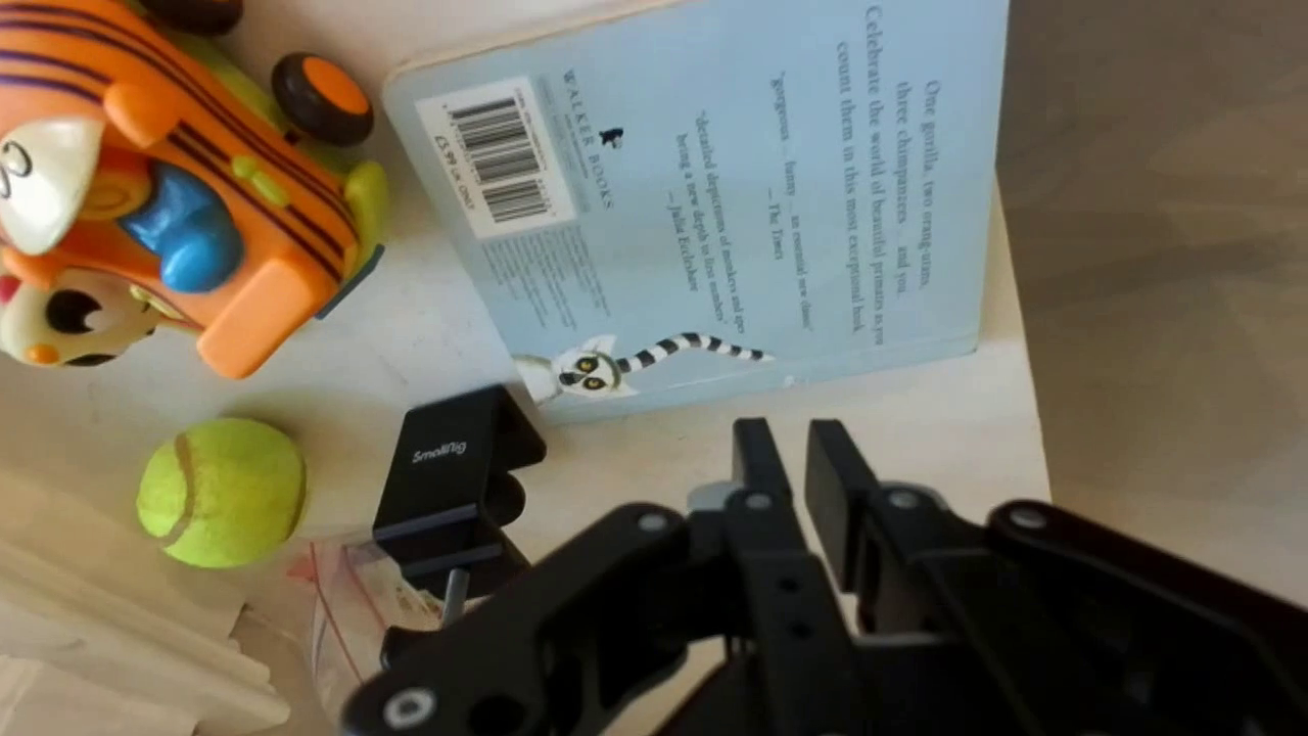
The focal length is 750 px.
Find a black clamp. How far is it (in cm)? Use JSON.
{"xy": [449, 459], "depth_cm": 30.9}
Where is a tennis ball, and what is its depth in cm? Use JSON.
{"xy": [222, 492], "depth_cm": 30.9}
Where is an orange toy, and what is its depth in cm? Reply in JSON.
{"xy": [195, 195], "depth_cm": 19.6}
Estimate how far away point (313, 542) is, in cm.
39.1
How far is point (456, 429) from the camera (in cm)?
32.0
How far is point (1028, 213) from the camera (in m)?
0.845
